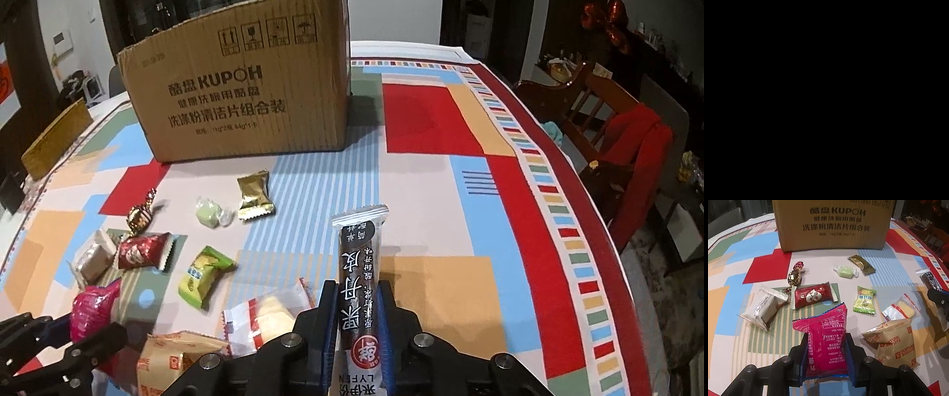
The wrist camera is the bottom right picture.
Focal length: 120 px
Operator: Can you tell me whether the lime-green candy pouch at (865, 300) or point (839, 351) is closer to the camera?
Robot: point (839, 351)
Operator: What's the camera depth reading for the crinkly magenta plastic snack packet at (824, 339)? Measure in inches. Roughly is fine.
Robot: ~4 inches
Operator: How far off is point (833, 324) from point (791, 364)? Measure in inches. Roughly is fine.
Robot: ~2 inches
